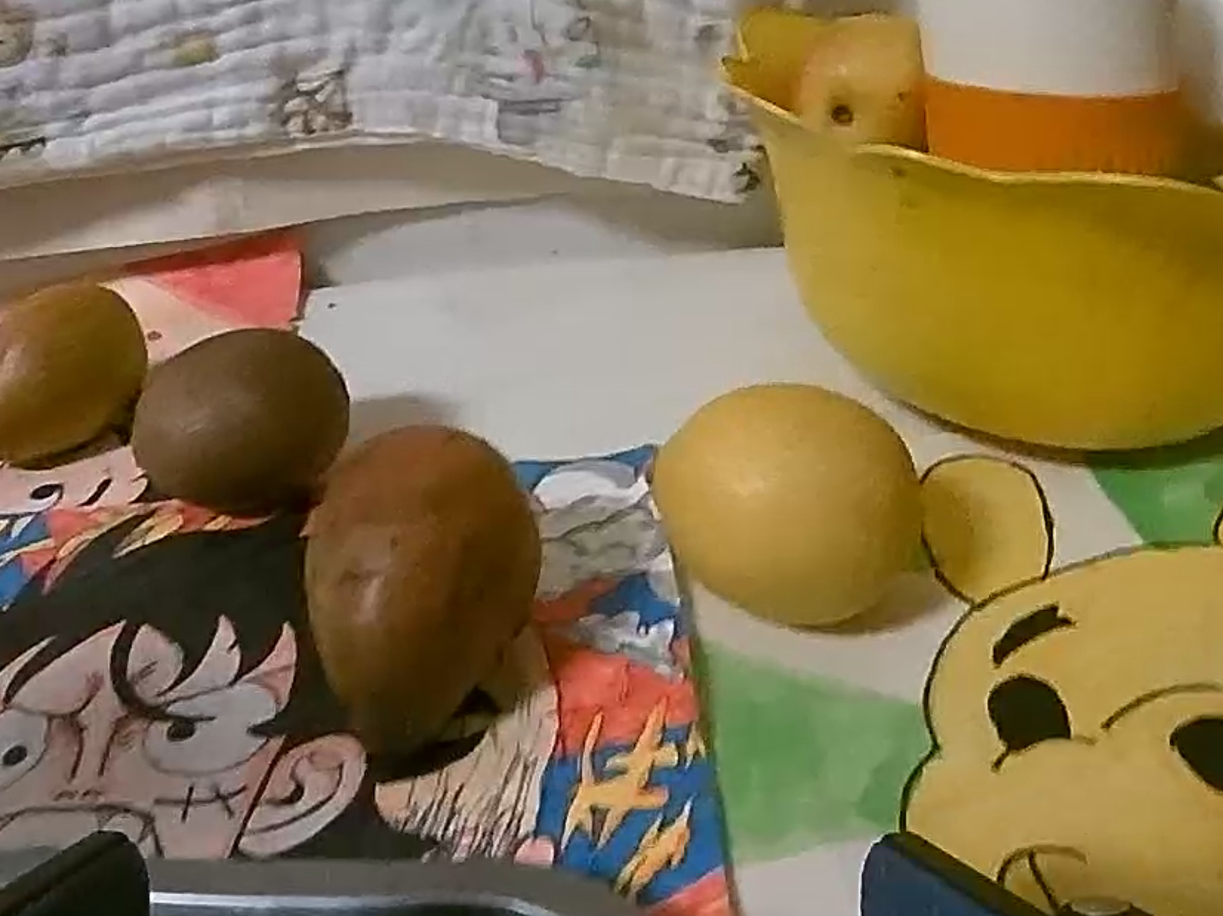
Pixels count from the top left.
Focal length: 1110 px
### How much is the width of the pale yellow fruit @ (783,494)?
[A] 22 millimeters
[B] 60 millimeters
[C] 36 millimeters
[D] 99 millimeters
B

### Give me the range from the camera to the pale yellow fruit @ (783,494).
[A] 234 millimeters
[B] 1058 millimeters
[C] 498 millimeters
A

